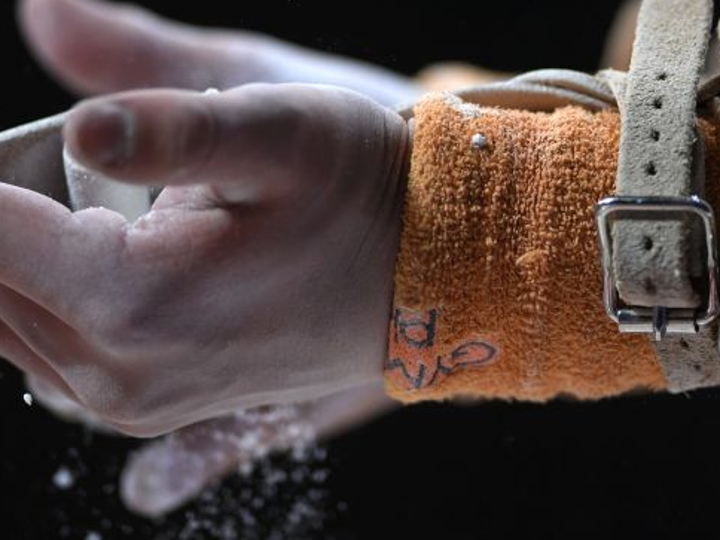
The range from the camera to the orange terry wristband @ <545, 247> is 15 inches.
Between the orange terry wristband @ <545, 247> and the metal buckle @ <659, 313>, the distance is 1 inch.
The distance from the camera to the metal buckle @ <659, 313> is 15 inches.
